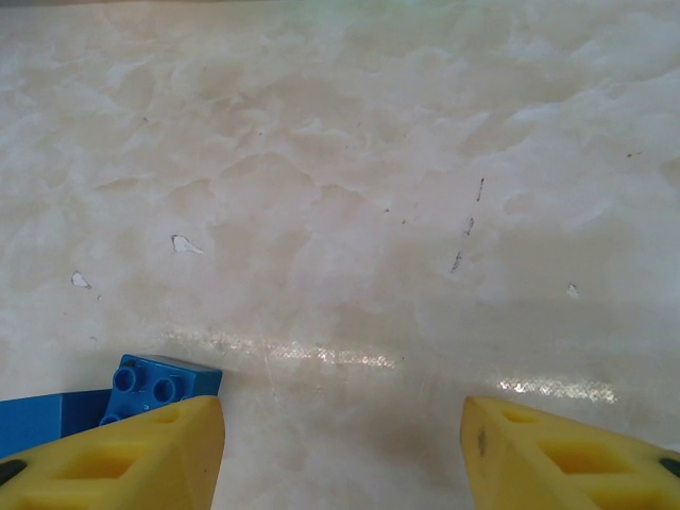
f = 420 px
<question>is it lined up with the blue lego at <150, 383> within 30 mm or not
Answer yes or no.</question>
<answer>no</answer>
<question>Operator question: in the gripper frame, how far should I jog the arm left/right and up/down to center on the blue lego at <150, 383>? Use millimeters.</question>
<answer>left 68 mm, down 31 mm</answer>
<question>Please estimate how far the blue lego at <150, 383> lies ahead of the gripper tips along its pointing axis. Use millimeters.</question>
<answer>45 mm</answer>
